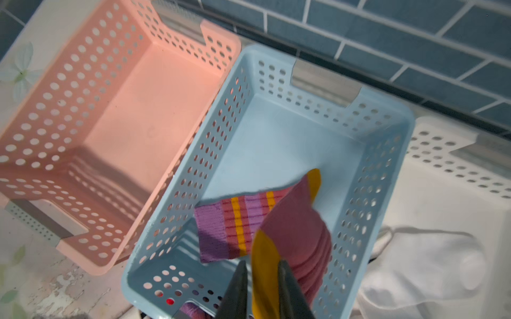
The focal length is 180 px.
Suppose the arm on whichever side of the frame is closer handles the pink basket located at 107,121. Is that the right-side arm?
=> no
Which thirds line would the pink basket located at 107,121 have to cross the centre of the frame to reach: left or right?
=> right
